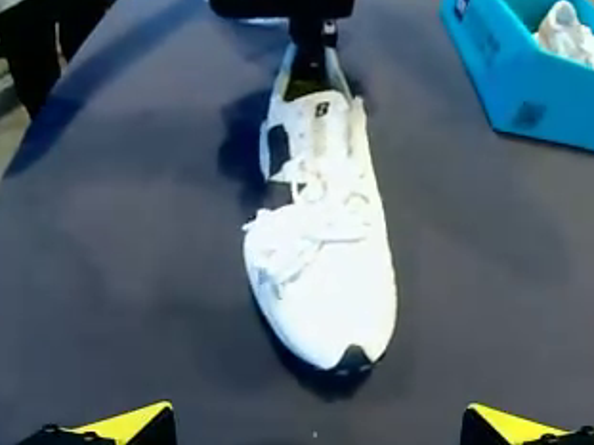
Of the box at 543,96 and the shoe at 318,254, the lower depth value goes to the shoe.
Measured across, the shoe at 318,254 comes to 10.5 centimeters.
